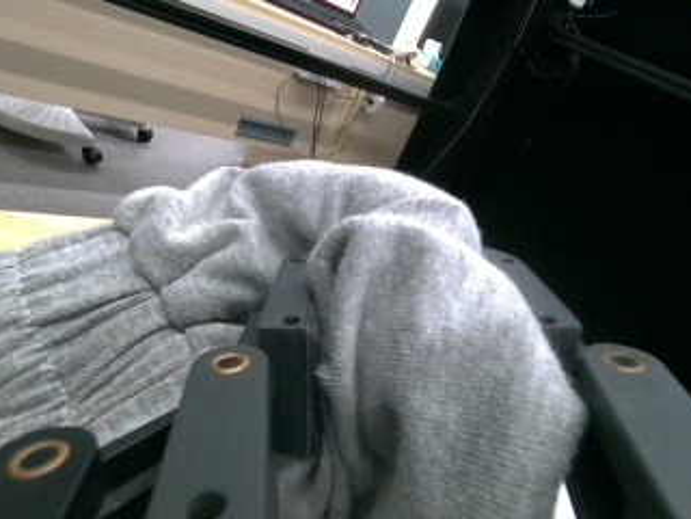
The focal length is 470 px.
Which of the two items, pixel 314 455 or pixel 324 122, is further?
pixel 324 122

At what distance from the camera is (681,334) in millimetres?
1106

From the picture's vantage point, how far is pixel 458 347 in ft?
0.241

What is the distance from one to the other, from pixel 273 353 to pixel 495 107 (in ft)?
5.124

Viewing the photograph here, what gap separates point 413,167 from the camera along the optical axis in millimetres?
1580

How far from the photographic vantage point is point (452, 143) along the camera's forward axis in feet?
4.911

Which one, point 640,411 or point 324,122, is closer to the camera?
point 640,411

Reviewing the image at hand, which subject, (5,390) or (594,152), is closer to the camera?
(5,390)

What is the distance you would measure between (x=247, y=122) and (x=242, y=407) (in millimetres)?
1576

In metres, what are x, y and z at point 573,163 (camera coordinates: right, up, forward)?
(0.681, 0.287, 1.388)

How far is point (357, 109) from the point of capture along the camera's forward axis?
166.2 cm

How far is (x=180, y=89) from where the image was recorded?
137.2 centimetres

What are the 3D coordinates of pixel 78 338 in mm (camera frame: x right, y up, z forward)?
(-58, -17, 102)

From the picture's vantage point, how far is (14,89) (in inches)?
46.52

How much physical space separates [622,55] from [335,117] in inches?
34.84

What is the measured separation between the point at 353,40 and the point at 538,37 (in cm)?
61.0

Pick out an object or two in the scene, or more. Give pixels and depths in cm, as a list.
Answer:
- grey knit garment [249,269]: 11.0 cm

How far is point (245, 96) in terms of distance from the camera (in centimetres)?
147.4
